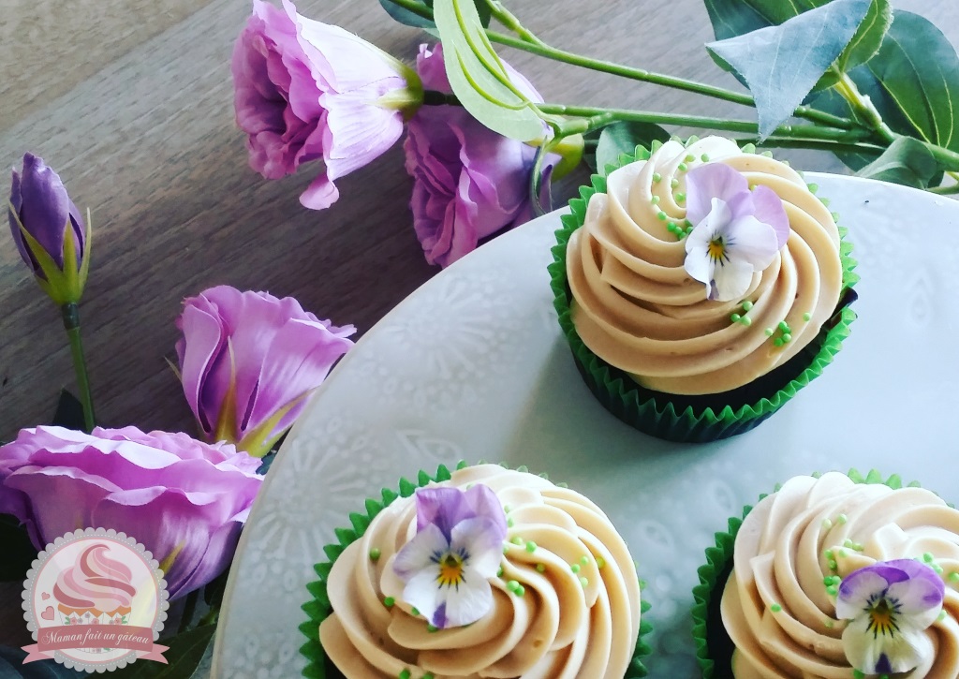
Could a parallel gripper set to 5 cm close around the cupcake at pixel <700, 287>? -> Nope.
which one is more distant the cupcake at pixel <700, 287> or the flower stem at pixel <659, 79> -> The flower stem.
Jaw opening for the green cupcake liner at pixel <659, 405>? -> 6.9 cm.
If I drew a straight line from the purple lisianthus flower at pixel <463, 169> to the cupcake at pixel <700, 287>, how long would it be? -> 7.4 cm.
